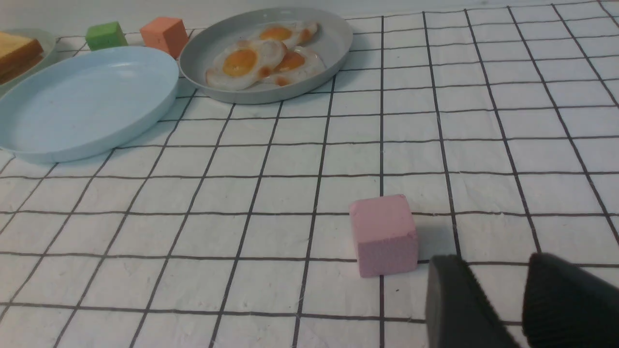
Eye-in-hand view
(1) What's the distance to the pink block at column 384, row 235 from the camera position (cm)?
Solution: 25 cm
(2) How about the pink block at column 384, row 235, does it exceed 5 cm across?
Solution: Nope
